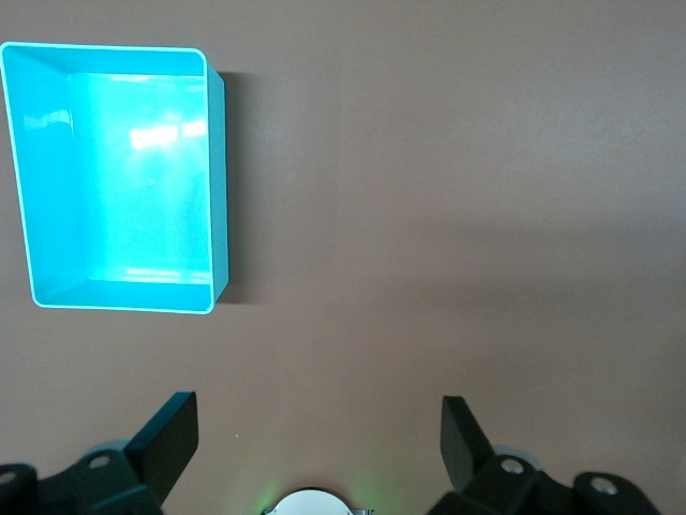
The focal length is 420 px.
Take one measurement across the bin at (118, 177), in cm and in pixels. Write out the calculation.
Real span ~ 32.0 cm
Edges: (111, 46), (117, 309)
Apparent span = sqrt((117 - 111)**2 + (309 - 46)**2) = 263 px
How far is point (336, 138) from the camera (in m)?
0.588
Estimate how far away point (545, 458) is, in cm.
69.3
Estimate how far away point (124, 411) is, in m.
0.683
